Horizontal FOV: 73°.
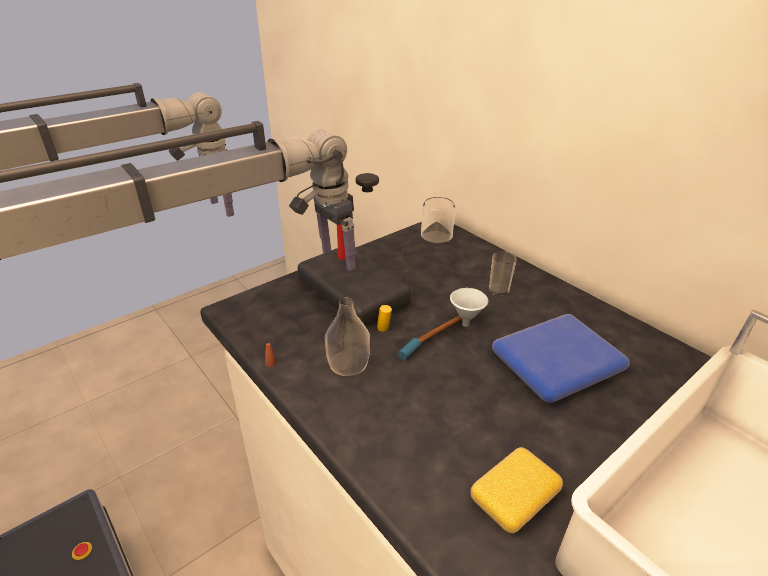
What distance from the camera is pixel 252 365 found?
1.04m

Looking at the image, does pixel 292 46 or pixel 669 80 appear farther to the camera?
pixel 292 46

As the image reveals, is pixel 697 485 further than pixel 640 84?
No

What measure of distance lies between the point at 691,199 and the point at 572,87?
33.9cm

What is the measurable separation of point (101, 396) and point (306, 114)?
4.701 feet

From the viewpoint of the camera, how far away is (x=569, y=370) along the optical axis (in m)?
0.99

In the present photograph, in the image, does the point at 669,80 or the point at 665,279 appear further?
the point at 665,279

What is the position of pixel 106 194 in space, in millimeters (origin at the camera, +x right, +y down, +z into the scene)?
(-397, -134, 741)

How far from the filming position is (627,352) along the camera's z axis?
108.5cm

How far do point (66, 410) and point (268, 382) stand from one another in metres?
1.55

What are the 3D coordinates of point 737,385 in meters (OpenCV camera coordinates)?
(0.602, 0.166, 0.881)

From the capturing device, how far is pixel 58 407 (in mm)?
2106

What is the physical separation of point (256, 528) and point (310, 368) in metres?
0.95

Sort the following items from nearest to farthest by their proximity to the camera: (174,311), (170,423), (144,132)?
(144,132)
(170,423)
(174,311)

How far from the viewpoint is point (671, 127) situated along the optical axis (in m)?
0.98

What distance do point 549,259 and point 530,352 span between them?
0.38m

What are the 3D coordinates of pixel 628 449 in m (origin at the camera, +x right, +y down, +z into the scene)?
(0.331, 0.219, 0.700)

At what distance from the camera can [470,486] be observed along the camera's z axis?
82.1 cm

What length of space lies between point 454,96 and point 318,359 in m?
0.80

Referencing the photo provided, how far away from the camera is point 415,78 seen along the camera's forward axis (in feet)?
4.80

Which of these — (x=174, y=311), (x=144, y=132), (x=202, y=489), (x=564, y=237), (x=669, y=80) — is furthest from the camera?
(x=174, y=311)

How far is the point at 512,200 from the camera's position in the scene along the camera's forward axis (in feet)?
4.43

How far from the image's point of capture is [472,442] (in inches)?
35.07
